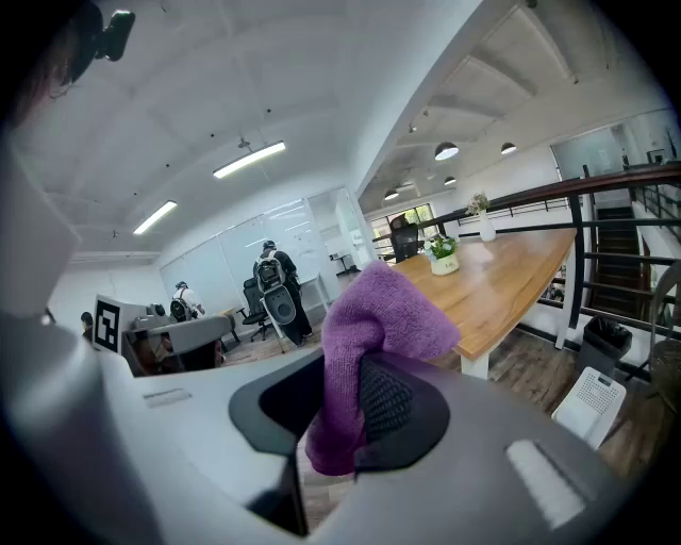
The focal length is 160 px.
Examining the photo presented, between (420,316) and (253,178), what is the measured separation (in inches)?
164.23

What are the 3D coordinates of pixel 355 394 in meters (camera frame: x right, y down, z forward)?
(0.008, 0.081, 0.089)

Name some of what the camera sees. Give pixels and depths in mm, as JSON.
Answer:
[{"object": "purple cloth", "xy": [372, 341], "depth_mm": 91}, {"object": "potted plant", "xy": [443, 254], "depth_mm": 641}]

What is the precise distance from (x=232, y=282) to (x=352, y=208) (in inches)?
127.16

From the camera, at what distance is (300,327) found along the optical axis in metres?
2.204

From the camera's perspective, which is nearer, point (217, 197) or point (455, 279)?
point (455, 279)

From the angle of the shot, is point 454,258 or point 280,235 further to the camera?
point 280,235

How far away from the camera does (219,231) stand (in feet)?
10.153

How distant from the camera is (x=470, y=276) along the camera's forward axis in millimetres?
533

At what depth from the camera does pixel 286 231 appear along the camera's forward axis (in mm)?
3368

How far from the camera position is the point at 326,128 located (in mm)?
2508

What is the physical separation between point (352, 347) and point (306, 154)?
403.8 cm

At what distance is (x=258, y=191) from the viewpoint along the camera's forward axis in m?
3.126

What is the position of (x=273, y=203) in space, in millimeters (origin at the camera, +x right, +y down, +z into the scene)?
(-1523, -1467, 3241)

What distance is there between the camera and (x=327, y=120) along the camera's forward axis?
2.320 m

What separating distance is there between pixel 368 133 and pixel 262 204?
2576 mm

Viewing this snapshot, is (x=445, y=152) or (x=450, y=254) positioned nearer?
(x=450, y=254)

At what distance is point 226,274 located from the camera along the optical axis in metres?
3.193
